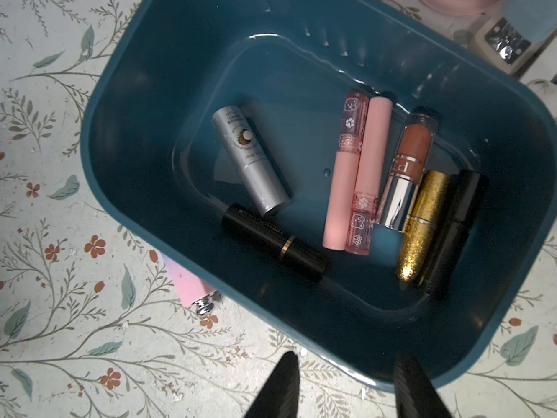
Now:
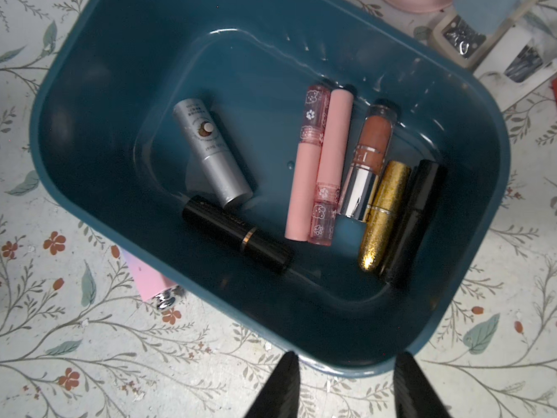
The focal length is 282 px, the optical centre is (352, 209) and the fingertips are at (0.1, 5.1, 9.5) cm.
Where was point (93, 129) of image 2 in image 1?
[136, 136]
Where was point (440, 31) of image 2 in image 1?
[483, 35]
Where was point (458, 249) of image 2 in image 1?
[507, 263]
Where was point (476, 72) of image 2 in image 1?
[522, 79]
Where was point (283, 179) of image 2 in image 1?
[320, 187]
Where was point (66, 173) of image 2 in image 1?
[111, 179]
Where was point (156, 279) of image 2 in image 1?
[196, 285]
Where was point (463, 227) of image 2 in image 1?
[511, 240]
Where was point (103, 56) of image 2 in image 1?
[145, 63]
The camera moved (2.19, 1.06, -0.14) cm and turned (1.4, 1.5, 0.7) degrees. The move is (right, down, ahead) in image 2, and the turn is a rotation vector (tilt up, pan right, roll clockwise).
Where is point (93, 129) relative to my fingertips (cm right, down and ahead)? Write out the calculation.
Same point in image 1: (136, 136)
Lens distortion: small
With the camera's turn undone = (136, 136) rotated by (-1.4, -1.5, -0.7) degrees = (125, 145)
Parallax in x = 125 - 93 = 32 px
Pixels from centre = 125 - 352 = -227 px
Depth = (focal length × move right - pixels from centre × move ahead) / parallax = (282 × 2.19 - (-227) × (-0.14)) / 32 = (617.58 - 31.78) / 32 = 585.8 / 32 = 18.3 cm
Right of the camera ≈ -16.8 cm
Down from the camera ≈ -4.8 cm
Offset = (right, down, depth) - fingertips = (-16.8, -4.8, 18.3) - (0.1, 5.1, 9.5) = (-16.9, -9.9, 8.8) cm
If I closed now, would that point be between the fingertips? no
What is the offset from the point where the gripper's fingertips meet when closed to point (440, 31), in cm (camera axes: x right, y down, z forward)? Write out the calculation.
Same point in image 1: (483, 35)
Lens distortion: small
With the camera's turn undone = (483, 35) rotated by (-1.4, -1.5, -0.7) degrees = (470, 45)
Parallax in x = 470 - 440 = 30 px
Pixels from centre = 470 - 352 = 118 px
Depth = (focal length × move right - pixels from centre × move ahead) / parallax = (282 × 2.19 - 118 × (-0.14)) / 30 = (617.58 - (-16.52)) / 30 = 634.1 / 30 = 21.1 cm
Right of the camera ≈ 6.6 cm
Down from the camera ≈ -12.4 cm
Offset = (right, down, depth) - fingertips = (6.6, -12.4, 21.1) - (0.1, 5.1, 9.5) = (6.5, -17.5, 11.6) cm
If I closed now, would that point be between the fingertips? no
